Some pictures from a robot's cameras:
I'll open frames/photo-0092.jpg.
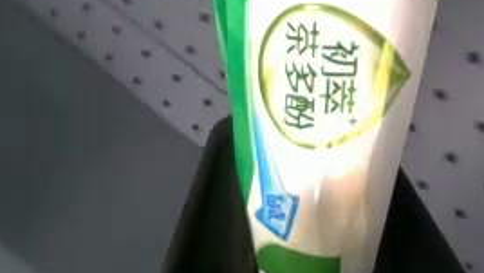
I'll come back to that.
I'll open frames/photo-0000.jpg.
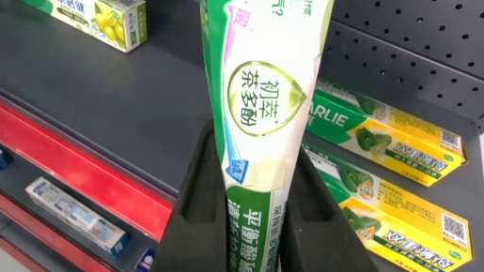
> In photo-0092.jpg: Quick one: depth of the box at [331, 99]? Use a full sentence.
The distance between the lens and the box at [331, 99] is 2.6 inches.
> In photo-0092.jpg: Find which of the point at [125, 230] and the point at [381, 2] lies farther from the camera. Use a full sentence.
Of the point at [125, 230] and the point at [381, 2], the more distant from the viewpoint is the point at [125, 230].
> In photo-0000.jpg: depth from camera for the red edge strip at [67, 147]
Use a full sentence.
The red edge strip at [67, 147] has a depth from the camera of 10.5 inches.
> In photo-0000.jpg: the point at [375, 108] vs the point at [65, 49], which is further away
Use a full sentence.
Out of the point at [375, 108] and the point at [65, 49], the one further from the camera is the point at [65, 49].
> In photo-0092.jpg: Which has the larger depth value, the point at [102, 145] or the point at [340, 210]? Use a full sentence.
In terms of distance to the camera, between the point at [102, 145] and the point at [340, 210] the larger belongs to the point at [102, 145].
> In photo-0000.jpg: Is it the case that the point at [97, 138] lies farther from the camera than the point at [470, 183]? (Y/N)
N
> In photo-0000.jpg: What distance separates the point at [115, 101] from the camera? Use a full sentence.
Along the camera's viewing axis, the point at [115, 101] is 12.1 inches out.
